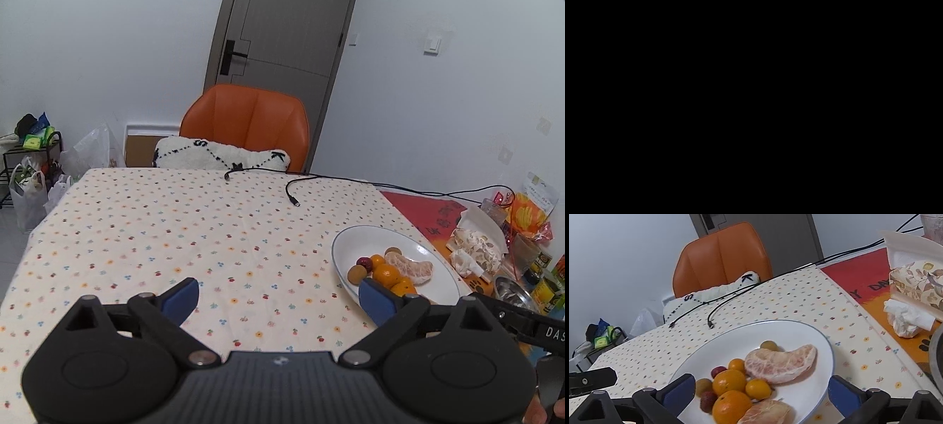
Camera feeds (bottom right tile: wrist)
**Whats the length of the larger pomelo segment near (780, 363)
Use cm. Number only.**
8.0

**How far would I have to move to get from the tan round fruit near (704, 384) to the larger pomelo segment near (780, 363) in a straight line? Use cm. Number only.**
9.6

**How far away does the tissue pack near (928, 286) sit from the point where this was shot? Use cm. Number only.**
23.6

